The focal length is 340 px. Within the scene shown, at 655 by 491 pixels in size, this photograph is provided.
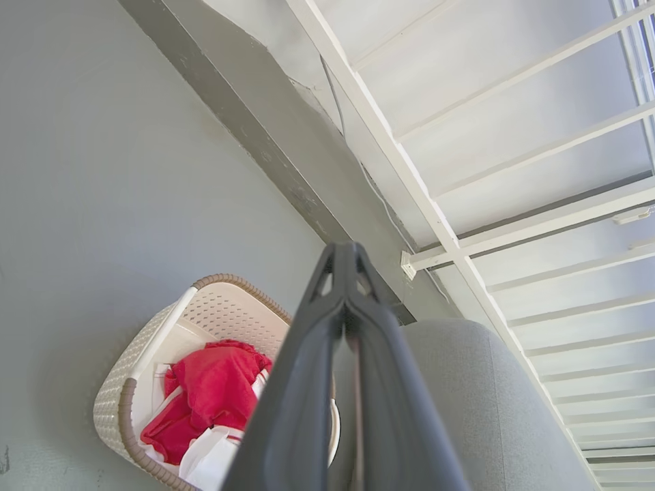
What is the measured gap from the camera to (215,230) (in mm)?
606

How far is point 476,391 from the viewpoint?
589 mm

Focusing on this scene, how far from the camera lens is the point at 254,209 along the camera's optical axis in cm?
69.9

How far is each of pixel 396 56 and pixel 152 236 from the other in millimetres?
736

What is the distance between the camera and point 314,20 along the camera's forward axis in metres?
0.65

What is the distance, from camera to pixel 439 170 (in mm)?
1017

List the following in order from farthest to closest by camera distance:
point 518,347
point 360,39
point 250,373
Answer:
point 518,347
point 360,39
point 250,373

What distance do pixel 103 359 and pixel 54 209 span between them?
20.0 cm

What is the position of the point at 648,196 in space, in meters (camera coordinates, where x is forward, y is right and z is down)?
(0.726, 0.733, -0.111)

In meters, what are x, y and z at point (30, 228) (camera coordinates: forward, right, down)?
(0.391, -0.356, -0.020)

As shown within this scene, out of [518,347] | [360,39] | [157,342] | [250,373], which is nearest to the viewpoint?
[157,342]

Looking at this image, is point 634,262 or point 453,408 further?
point 634,262

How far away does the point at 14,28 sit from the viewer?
0.43 m

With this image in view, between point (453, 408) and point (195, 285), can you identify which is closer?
point (195, 285)

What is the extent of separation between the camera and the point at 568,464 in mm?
580

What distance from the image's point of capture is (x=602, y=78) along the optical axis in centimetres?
72.4

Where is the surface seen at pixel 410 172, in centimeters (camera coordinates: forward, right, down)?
(81.3, 20.2, -17.9)

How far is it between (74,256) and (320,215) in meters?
0.50

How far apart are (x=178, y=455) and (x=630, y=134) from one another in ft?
3.76

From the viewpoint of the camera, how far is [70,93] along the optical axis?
1.542 feet

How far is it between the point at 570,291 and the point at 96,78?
127.2cm

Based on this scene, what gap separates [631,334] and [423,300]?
0.63m
